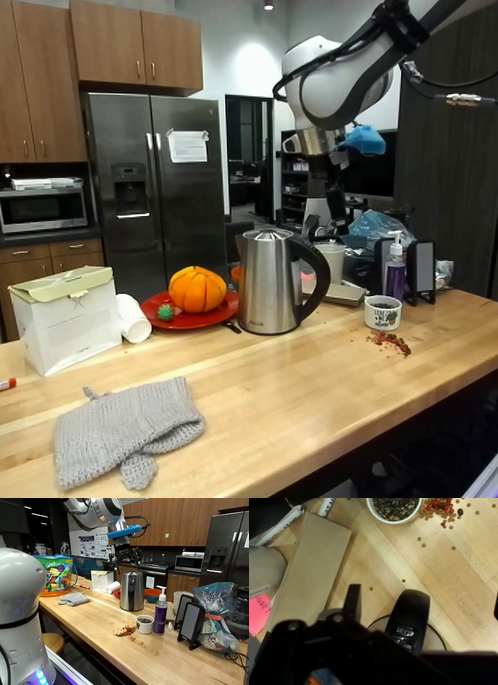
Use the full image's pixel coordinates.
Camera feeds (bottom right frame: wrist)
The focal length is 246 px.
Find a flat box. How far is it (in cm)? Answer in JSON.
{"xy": [313, 563], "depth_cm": 41.7}
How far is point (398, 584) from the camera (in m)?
0.42
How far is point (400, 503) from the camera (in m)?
0.36
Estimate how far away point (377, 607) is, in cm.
43.1
